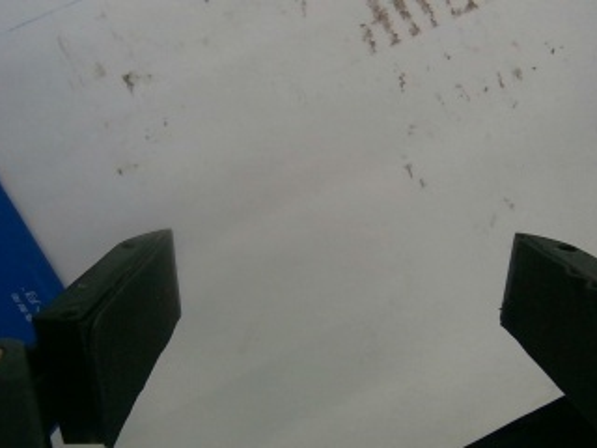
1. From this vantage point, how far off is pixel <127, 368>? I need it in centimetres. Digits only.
7.5
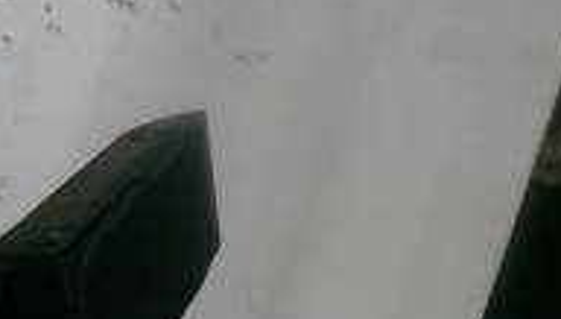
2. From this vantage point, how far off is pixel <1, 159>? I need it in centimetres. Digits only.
35.8
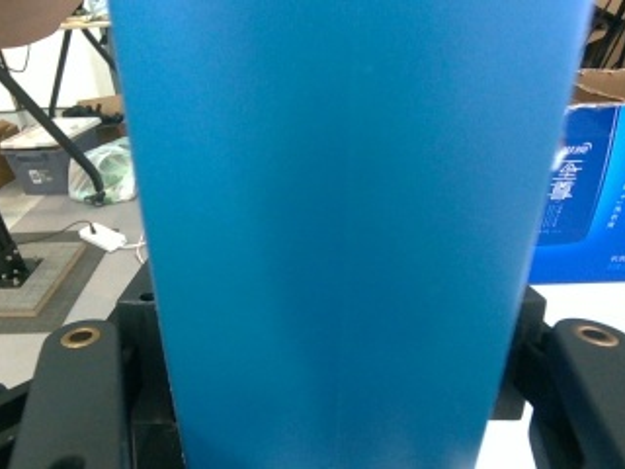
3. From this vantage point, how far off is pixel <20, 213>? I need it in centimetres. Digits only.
205.1
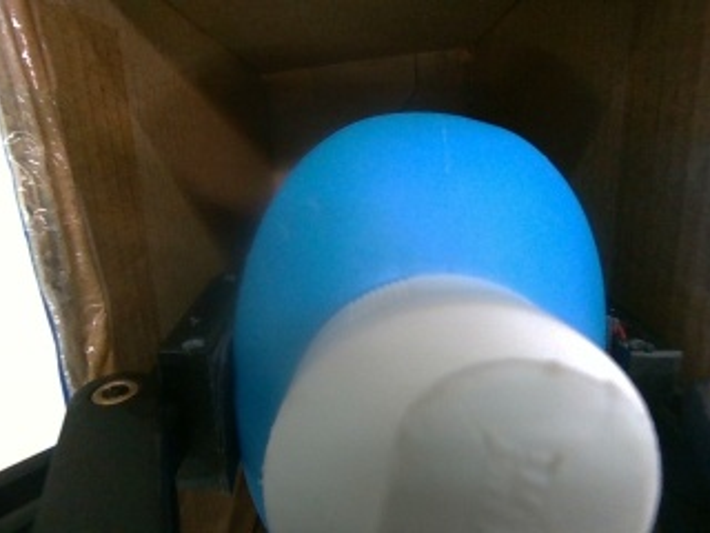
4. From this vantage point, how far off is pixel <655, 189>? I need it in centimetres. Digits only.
8.1
